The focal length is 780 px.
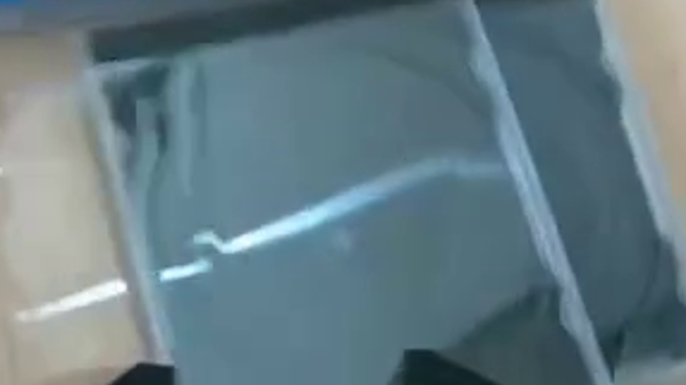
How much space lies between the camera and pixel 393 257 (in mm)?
262

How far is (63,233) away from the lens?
0.237 metres

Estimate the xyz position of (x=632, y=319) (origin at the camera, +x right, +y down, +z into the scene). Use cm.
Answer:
(10.1, 4.6, 29.2)

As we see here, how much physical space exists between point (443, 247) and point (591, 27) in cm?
11.5

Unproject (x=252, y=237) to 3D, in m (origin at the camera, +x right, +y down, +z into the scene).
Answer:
(-0.030, 0.015, 0.250)

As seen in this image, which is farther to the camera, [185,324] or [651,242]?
[651,242]

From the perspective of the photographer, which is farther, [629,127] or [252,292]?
[629,127]

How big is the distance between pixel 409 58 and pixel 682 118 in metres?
0.112

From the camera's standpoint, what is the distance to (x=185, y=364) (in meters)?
0.231

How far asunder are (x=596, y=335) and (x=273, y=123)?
135 millimetres

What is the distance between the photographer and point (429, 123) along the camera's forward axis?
28.6 centimetres

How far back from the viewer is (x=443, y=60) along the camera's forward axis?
0.973 feet

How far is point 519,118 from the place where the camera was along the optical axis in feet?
0.980

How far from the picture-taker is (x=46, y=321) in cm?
22.8

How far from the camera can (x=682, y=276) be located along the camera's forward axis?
0.304 metres

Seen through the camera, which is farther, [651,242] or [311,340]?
[651,242]

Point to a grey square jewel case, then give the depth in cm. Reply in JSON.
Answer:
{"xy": [381, 245], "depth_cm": 26.3}

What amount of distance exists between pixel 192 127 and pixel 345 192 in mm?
56
